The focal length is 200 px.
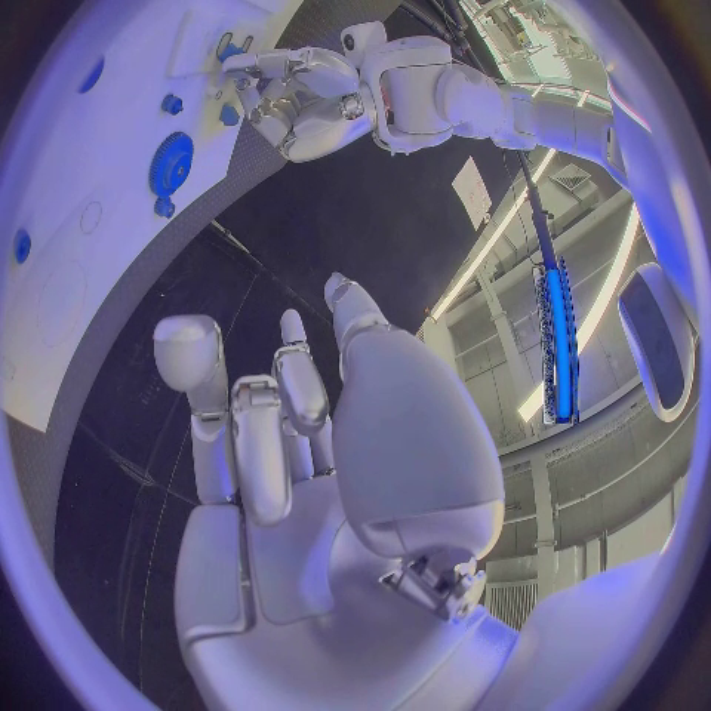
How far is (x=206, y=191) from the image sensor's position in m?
0.232

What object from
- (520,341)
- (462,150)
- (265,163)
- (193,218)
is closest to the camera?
(193,218)

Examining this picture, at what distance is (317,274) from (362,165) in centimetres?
49.0

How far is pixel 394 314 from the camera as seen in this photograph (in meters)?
1.179

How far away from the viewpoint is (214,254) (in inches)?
28.01

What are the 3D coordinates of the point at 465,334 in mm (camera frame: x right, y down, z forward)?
(1785, -256, 2741)

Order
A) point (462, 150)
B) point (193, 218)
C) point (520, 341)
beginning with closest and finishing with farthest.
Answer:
point (193, 218)
point (462, 150)
point (520, 341)

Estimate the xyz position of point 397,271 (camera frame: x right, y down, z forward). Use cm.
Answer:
(26.9, -37.0, 105.3)

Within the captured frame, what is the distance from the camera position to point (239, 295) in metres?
0.806

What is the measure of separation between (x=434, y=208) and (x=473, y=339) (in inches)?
86.84

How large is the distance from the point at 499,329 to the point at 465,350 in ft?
2.464

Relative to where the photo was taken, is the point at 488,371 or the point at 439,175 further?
the point at 488,371

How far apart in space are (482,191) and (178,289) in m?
1.571

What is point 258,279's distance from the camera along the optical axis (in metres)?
0.886

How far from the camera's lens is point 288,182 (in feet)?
2.468

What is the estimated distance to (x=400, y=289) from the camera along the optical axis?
3.629 feet

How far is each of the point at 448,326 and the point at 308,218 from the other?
289.0 centimetres

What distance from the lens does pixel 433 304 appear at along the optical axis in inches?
45.97

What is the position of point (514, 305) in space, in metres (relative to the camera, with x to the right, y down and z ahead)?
(2.151, -0.511, 2.035)

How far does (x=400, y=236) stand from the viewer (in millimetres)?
960

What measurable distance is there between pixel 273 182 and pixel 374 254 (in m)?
0.572

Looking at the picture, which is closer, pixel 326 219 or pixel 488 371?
pixel 326 219

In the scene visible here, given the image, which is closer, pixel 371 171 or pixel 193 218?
pixel 193 218
